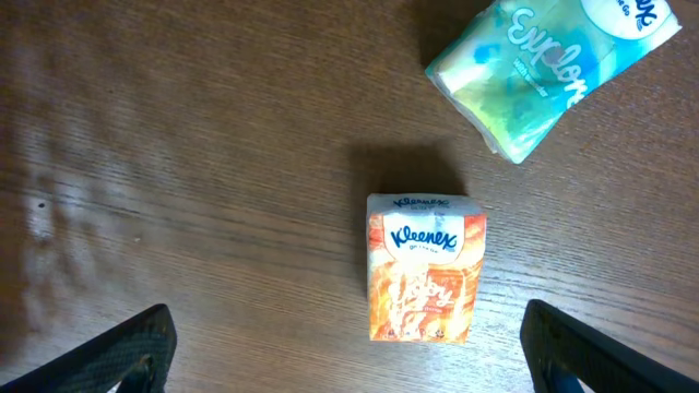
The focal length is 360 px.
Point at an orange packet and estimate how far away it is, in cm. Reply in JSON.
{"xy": [426, 227], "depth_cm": 15.5}
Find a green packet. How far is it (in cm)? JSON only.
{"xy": [540, 49], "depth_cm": 12.7}
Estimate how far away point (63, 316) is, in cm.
21.7
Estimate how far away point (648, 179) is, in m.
0.175
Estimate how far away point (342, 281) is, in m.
0.202
